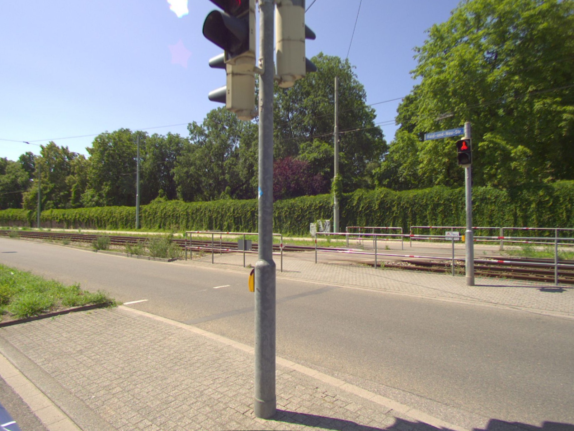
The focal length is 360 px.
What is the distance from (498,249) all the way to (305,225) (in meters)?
12.4

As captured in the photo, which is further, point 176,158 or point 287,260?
point 176,158

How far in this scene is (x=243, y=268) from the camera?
35.6 ft

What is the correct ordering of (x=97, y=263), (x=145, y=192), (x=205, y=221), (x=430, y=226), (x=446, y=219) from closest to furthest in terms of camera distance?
(x=97, y=263) < (x=430, y=226) < (x=446, y=219) < (x=205, y=221) < (x=145, y=192)

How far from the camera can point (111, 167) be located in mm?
52281

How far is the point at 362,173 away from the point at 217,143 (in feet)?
54.1

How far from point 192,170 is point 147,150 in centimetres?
1282

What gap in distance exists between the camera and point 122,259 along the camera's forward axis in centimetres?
1326

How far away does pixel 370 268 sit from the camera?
1038 cm

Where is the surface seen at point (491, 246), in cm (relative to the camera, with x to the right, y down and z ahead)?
(979, 143, 1793)

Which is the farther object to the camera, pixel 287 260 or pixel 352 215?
pixel 352 215

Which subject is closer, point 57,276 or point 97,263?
point 57,276

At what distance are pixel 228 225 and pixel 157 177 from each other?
78.2 feet

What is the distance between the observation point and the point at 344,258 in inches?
504

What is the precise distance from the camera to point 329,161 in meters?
28.8

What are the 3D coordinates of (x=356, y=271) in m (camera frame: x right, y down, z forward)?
(1.87, 1.49, 9.97)

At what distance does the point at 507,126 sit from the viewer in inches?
788

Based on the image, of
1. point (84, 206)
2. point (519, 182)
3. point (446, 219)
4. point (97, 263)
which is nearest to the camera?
point (97, 263)

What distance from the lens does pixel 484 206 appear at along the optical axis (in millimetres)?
19194

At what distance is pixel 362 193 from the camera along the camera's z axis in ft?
76.8

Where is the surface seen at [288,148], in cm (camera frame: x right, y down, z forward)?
(12, -579, 3195)

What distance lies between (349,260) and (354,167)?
23747mm

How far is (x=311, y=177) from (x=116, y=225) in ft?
88.2
